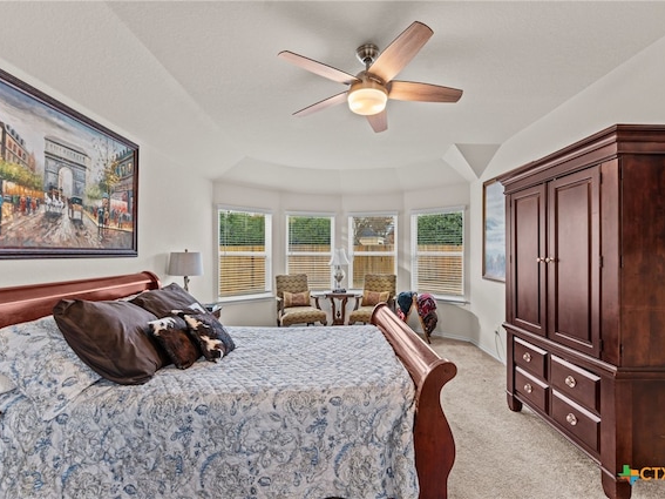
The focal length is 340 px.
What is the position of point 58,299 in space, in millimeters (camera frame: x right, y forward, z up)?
(-1638, 2092, -302)

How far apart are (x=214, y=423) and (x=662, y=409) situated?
2.36 metres

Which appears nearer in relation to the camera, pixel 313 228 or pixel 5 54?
pixel 5 54

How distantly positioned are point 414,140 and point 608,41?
2125 mm

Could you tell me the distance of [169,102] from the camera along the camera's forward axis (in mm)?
2983

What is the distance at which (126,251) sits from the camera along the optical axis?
298cm

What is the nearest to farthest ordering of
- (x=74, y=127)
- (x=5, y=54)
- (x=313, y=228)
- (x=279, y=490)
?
(x=279, y=490) → (x=5, y=54) → (x=74, y=127) → (x=313, y=228)

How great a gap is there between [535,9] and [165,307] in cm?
298

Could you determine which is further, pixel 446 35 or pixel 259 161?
pixel 259 161

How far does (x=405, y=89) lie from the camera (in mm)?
2270

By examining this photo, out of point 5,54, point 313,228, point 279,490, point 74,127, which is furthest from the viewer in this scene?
point 313,228

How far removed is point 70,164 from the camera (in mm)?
2348

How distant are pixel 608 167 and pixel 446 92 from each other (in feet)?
3.44

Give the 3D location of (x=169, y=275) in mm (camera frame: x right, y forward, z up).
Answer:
(-1711, 3642, -272)

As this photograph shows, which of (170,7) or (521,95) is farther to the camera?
(521,95)

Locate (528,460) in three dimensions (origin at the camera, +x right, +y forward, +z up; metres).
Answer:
(1.26, 2.14, -1.35)

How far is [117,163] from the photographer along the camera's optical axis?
2.89 m

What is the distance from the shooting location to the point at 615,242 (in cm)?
181

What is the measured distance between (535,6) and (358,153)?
2.89 metres

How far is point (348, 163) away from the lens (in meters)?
5.17

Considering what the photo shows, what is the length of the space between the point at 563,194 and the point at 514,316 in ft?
3.52

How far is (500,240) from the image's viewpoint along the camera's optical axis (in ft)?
13.8

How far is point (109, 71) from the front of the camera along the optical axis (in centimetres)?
237
